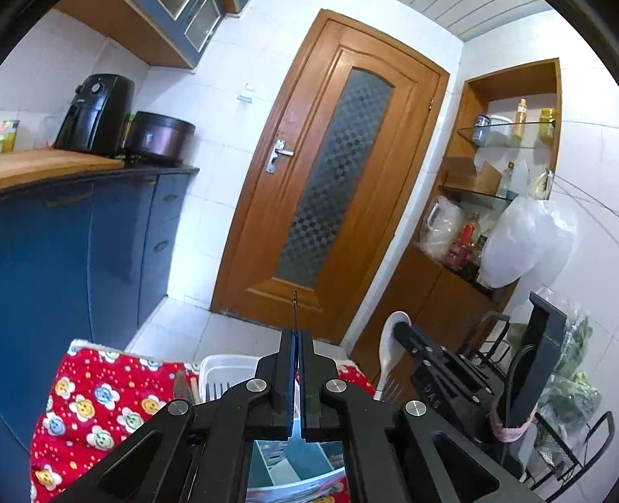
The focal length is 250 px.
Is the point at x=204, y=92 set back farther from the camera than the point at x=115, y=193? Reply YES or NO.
YES.
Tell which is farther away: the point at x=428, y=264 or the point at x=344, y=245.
The point at x=344, y=245.
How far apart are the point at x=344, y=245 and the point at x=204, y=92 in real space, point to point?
Roughly 1144 millimetres.
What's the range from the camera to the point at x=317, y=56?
Roughly 1059 millimetres.
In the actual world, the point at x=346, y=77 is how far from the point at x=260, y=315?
Roughly 1455 millimetres.
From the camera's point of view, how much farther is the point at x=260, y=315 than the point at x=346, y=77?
Roughly 356 millimetres.
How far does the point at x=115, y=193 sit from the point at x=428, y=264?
Roughly 1236 millimetres.
